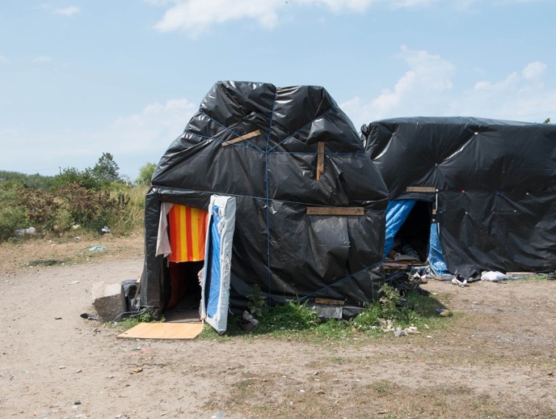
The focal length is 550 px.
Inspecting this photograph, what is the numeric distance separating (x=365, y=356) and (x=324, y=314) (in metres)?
1.51

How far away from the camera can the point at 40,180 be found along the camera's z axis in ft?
147

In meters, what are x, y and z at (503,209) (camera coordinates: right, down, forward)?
(5.08, 0.01, 12.42)

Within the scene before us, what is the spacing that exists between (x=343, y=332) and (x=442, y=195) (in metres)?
6.03

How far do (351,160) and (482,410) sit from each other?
4340 mm

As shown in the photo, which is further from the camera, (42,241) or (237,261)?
(42,241)

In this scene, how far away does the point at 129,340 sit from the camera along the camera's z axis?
7021mm

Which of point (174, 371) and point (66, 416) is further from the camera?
point (174, 371)

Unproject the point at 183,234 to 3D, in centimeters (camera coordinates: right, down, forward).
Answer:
(-140, 37, 810)

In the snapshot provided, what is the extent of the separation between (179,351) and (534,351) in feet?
14.2

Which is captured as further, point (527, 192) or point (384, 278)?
point (527, 192)

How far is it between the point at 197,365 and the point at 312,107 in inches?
163

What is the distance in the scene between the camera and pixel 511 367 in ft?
19.4

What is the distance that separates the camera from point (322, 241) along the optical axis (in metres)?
7.97

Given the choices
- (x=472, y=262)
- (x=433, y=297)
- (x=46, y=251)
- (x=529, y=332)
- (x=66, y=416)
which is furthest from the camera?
(x=46, y=251)

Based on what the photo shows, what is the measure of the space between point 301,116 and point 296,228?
1.65 metres

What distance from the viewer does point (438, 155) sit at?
40.6ft

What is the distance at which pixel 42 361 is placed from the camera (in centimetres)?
620

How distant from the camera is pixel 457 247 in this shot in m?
12.3

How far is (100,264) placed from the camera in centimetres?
1306

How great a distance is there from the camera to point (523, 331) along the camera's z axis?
768 centimetres

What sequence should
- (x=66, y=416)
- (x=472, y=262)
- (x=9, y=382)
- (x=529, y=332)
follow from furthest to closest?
(x=472, y=262)
(x=529, y=332)
(x=9, y=382)
(x=66, y=416)

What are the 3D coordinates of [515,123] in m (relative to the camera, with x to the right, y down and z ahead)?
(5.40, -1.95, 12.62)
